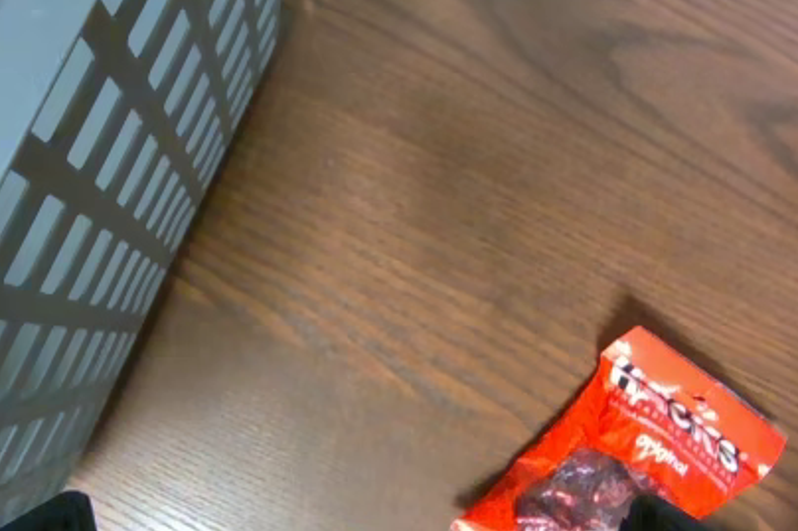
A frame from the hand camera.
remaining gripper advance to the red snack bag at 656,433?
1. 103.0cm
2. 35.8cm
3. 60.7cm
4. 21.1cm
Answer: 4
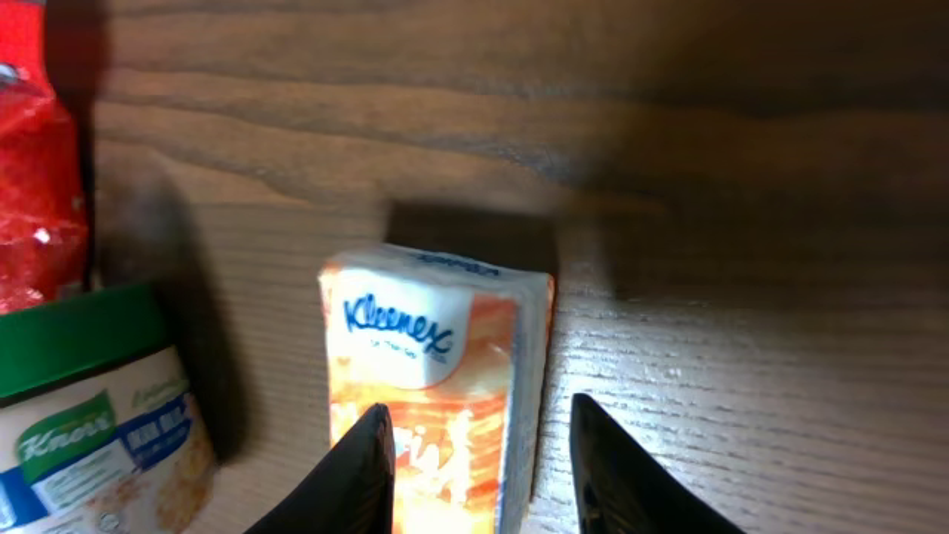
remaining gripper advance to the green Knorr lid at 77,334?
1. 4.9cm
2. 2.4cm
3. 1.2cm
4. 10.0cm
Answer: 1
